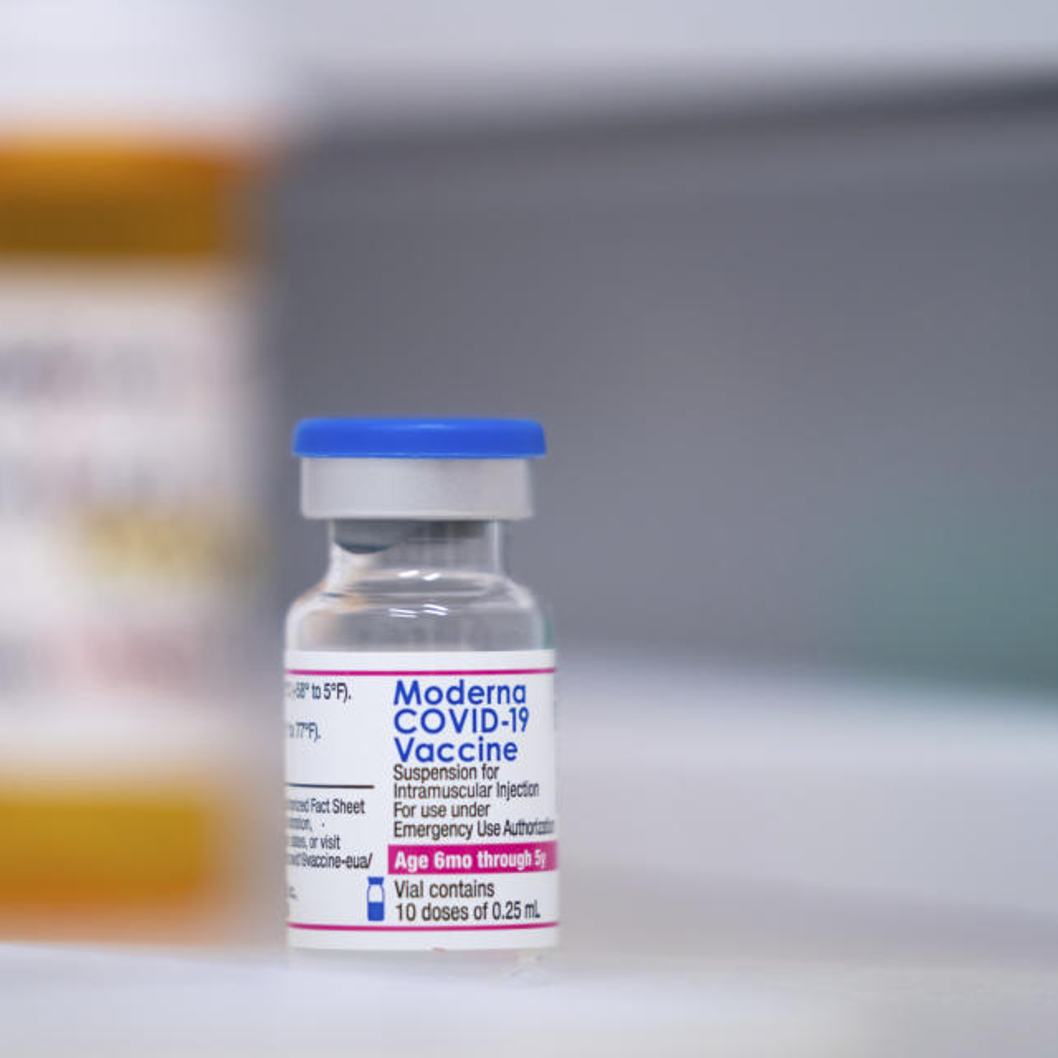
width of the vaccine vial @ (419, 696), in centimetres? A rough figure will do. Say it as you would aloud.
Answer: two centimetres
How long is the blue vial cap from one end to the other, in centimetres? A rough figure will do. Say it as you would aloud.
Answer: two centimetres
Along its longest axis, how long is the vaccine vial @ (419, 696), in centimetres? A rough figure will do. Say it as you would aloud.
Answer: five centimetres
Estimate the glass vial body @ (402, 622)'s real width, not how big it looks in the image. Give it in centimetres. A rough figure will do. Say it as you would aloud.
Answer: two centimetres
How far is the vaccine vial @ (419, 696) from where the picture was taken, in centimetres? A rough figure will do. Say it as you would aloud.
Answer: twenty-eight centimetres
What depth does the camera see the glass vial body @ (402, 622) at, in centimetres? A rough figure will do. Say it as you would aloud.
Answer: twenty-nine centimetres
